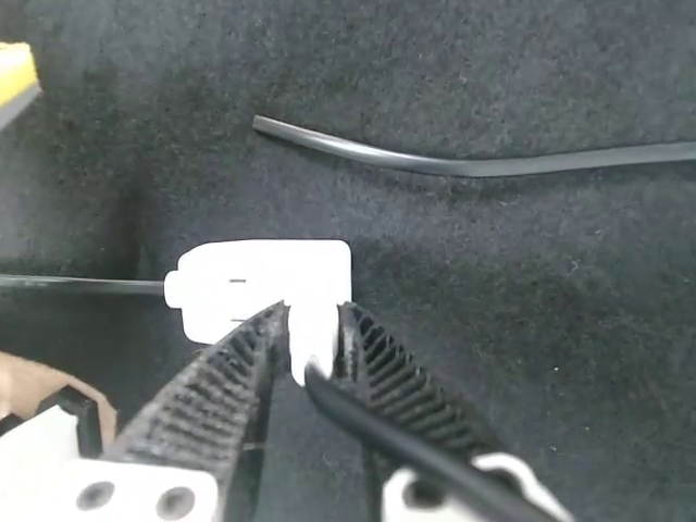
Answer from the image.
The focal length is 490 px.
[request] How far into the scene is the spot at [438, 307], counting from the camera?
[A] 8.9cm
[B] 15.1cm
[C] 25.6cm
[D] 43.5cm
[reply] [B] 15.1cm
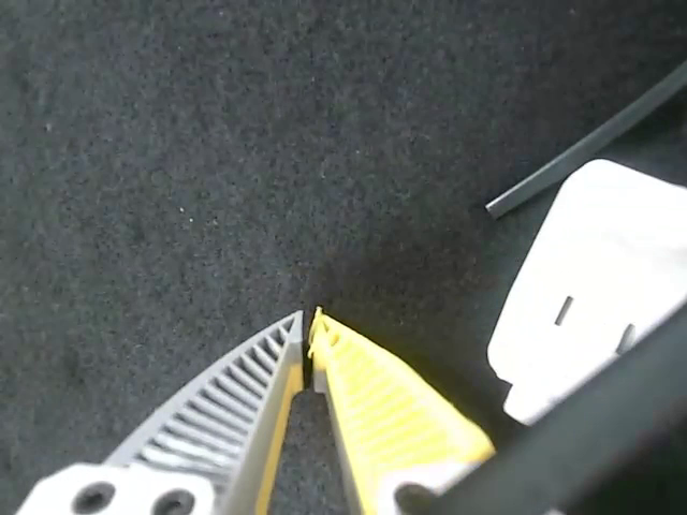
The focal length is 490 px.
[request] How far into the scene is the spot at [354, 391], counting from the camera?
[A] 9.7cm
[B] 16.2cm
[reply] [A] 9.7cm
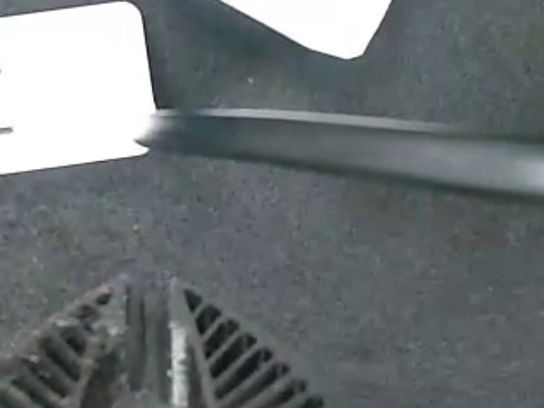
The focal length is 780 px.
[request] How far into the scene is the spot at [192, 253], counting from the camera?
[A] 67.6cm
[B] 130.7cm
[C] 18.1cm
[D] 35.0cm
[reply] [C] 18.1cm
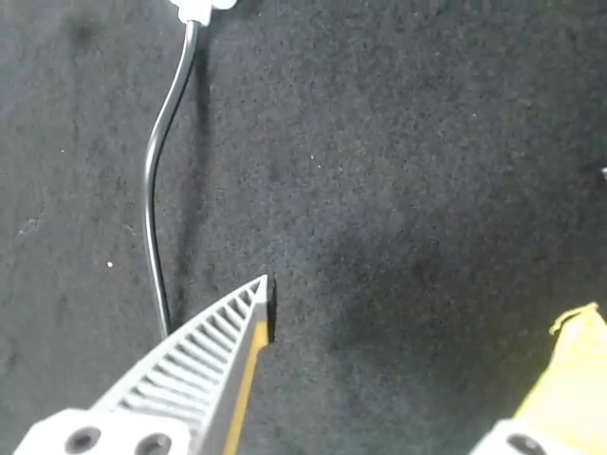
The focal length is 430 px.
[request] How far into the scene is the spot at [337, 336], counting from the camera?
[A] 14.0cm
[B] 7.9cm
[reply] [A] 14.0cm
